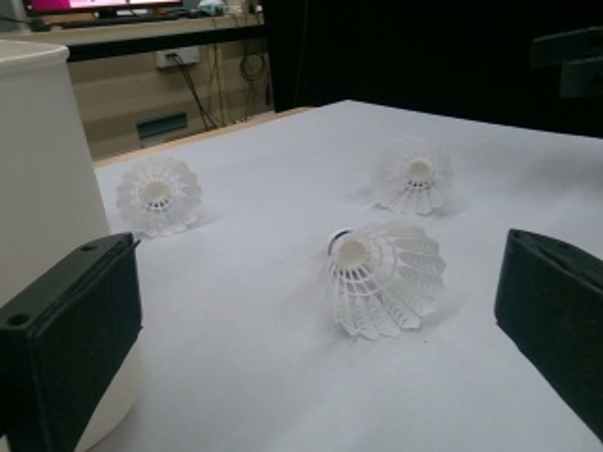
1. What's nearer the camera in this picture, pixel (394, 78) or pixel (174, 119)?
pixel (394, 78)
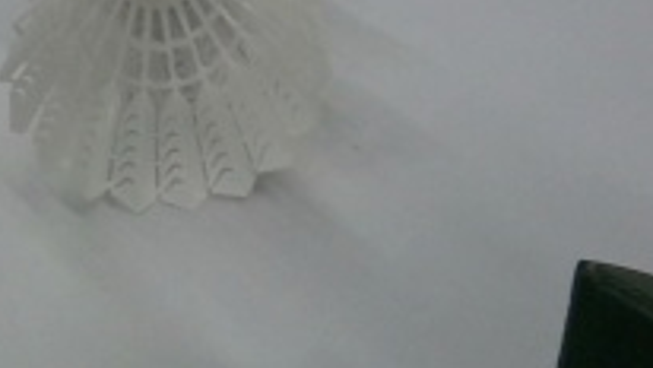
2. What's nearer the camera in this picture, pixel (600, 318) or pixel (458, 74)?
pixel (600, 318)
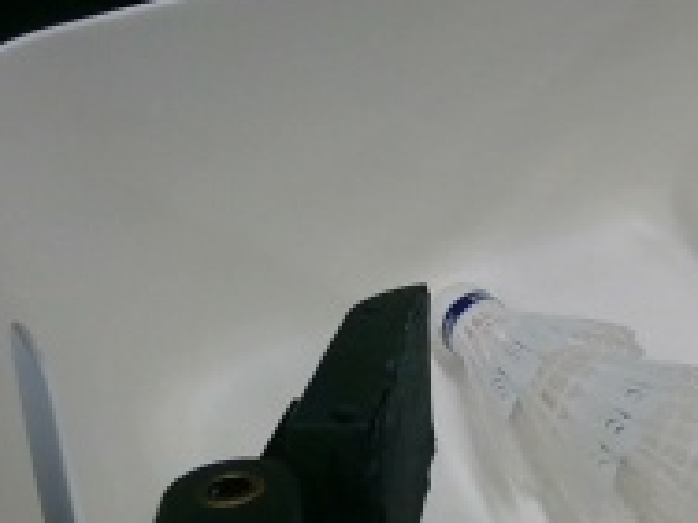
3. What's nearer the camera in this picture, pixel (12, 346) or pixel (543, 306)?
pixel (12, 346)
